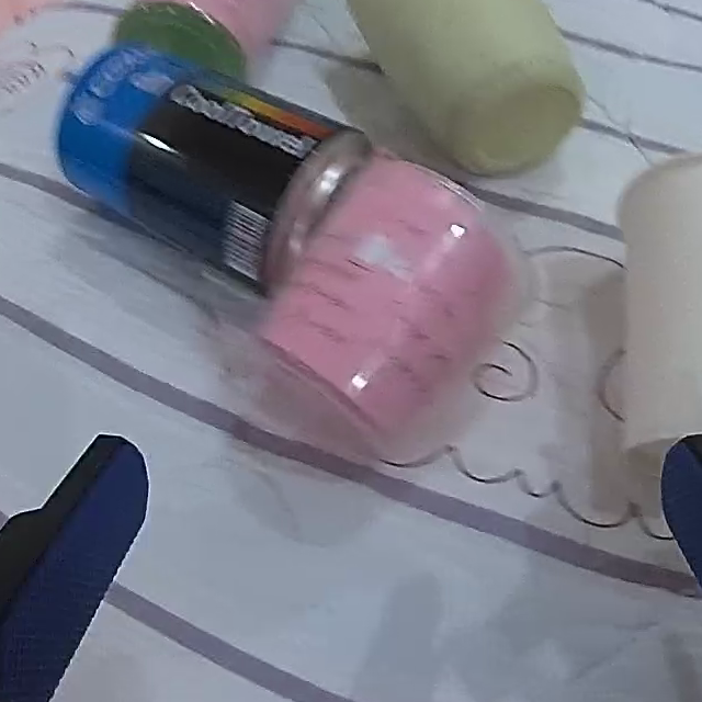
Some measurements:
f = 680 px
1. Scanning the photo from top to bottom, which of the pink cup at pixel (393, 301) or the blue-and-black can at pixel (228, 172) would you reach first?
the blue-and-black can
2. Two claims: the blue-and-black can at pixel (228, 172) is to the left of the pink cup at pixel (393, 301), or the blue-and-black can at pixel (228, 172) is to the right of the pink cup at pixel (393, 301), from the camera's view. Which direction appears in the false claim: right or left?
right
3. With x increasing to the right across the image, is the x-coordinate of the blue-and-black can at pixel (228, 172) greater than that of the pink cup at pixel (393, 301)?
no
